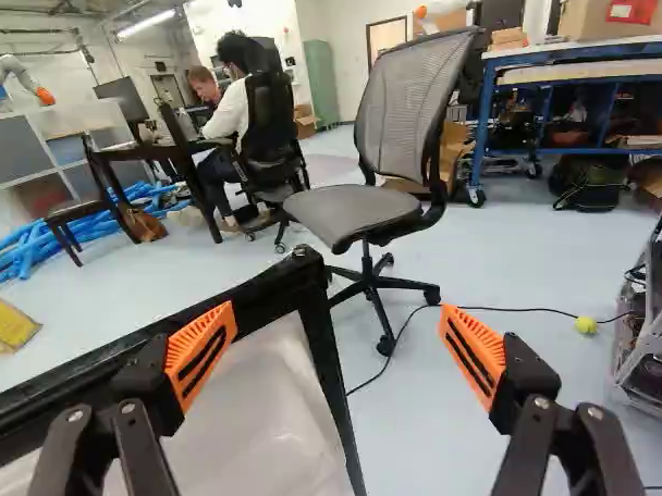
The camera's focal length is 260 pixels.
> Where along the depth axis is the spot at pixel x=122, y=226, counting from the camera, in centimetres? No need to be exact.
about 234 centimetres
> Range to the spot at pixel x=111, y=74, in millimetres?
about 6006 millimetres
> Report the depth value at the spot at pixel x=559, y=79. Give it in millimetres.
about 1566 millimetres
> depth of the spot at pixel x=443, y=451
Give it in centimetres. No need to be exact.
about 73 centimetres
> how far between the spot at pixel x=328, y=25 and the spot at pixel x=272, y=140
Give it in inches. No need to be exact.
about 241 inches
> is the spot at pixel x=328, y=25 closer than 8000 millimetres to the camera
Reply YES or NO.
YES
